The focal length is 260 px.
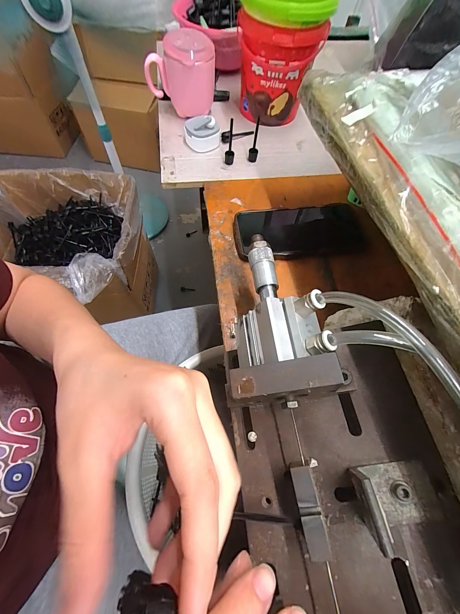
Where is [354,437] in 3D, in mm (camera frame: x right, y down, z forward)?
(96, 102, 200)

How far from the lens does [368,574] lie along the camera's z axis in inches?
6.59

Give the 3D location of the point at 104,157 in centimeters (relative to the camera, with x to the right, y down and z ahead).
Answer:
(-74.5, -88.0, 150.7)

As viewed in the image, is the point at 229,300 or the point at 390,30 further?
the point at 390,30

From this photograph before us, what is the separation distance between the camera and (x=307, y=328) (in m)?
0.193

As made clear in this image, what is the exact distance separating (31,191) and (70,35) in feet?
1.409

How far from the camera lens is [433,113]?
16.8cm

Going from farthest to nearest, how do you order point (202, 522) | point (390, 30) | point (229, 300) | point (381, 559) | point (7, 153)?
1. point (7, 153)
2. point (390, 30)
3. point (229, 300)
4. point (381, 559)
5. point (202, 522)

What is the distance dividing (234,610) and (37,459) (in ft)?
0.705

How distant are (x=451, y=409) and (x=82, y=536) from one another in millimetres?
260

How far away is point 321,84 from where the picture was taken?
0.264m

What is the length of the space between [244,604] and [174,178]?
1.454 feet

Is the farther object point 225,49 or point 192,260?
point 192,260

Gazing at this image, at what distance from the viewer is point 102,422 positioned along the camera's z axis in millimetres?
112

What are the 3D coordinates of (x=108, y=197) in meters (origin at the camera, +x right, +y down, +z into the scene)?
(-0.394, -0.350, 0.819)

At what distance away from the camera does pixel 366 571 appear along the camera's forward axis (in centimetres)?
16.8

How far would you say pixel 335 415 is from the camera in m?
0.209

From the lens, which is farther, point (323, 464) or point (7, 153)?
point (7, 153)

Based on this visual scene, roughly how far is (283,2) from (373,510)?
1.793 ft

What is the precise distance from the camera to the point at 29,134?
4.434ft

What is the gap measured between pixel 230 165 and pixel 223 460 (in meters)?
0.422

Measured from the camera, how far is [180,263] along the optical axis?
120.7 centimetres

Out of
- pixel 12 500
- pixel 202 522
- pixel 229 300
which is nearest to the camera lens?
pixel 202 522
